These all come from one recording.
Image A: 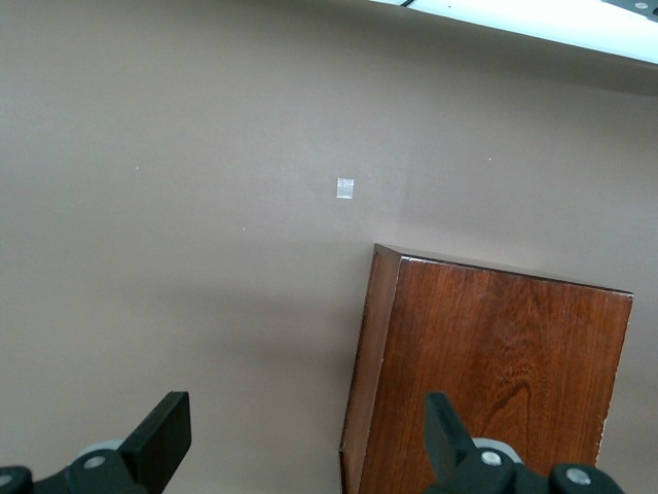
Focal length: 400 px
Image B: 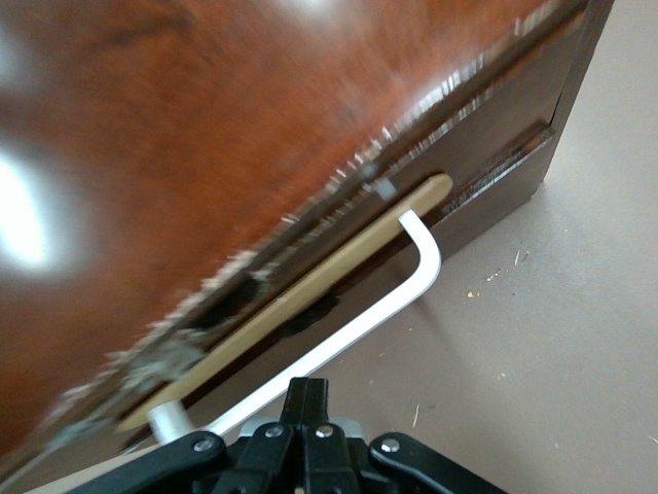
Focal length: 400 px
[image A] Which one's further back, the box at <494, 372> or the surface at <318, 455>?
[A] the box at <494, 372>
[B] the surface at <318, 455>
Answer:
B
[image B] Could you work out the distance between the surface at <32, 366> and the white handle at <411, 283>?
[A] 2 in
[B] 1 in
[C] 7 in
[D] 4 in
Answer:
C
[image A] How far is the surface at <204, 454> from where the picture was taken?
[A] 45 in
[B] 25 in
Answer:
B
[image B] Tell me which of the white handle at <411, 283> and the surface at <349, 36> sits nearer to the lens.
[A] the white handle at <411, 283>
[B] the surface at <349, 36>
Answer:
B
